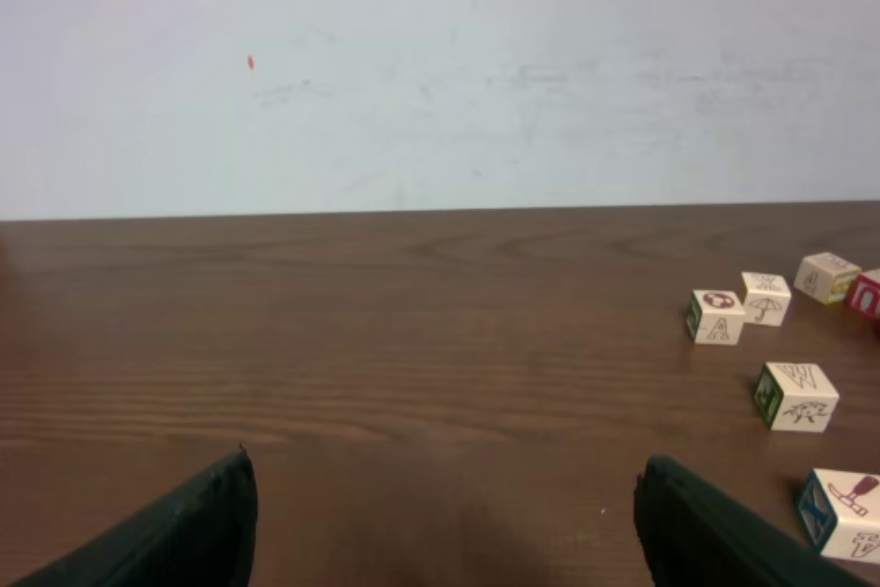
> Going 40 millimeters along the direction the fingers point: short of the white block at (851, 512) still?
yes
> From the camera's perspective on the wrist, up or down to point at the white block at (851, 512)?
down
> left or right to line up w/ the white block at (851, 512)?
right
